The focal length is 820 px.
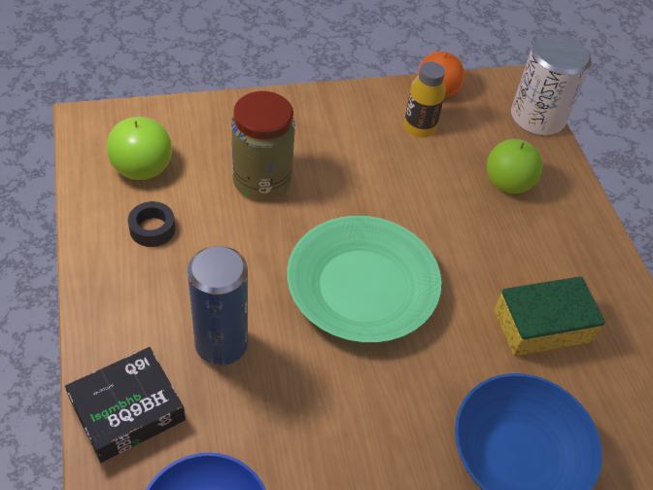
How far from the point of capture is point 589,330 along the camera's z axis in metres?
0.840

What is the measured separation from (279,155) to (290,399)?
267mm

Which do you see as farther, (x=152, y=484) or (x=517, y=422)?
(x=517, y=422)

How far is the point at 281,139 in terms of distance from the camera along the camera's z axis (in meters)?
0.883

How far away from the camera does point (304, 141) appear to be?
102.0 centimetres

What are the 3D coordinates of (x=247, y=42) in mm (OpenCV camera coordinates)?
(-224, -574, 2323)

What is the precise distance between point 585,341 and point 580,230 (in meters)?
0.160

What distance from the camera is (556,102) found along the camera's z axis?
100.9 centimetres

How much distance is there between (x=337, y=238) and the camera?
913 mm

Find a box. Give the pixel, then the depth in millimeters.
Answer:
(125, 403), 756 millimeters

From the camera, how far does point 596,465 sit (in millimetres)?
743

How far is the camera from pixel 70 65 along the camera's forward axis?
2206 mm

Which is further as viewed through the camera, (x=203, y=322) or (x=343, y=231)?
(x=343, y=231)

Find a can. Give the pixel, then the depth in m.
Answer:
(550, 85), 0.990 m

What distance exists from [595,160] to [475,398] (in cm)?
151.1

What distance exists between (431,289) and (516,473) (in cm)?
21.0

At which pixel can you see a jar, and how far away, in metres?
(262, 145), 0.878 metres

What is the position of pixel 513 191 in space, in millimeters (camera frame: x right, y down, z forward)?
(222, -64, 966)

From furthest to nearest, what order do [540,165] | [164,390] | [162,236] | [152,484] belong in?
1. [540,165]
2. [162,236]
3. [164,390]
4. [152,484]

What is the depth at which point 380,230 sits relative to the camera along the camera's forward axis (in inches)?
36.18
